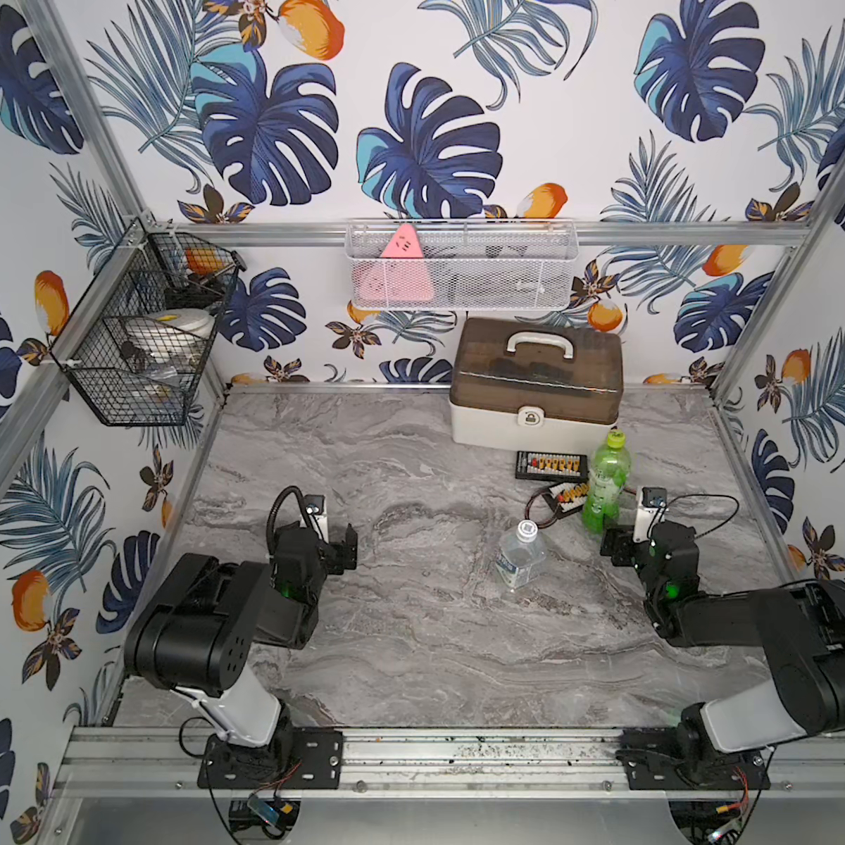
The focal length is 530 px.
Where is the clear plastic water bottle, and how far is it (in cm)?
(517, 560), 82.0 cm
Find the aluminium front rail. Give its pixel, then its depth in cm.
(417, 762), 77.1 cm
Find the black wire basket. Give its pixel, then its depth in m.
(136, 353), 0.837 m
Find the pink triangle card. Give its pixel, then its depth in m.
(400, 276), 0.891 m
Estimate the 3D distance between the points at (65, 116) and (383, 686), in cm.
98.5
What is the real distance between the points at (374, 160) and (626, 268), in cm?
51.8
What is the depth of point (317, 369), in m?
1.254
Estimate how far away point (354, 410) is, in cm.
120.5
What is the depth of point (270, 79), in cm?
77.7
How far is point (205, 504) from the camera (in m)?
1.045
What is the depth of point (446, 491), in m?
1.060
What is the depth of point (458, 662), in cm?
85.4
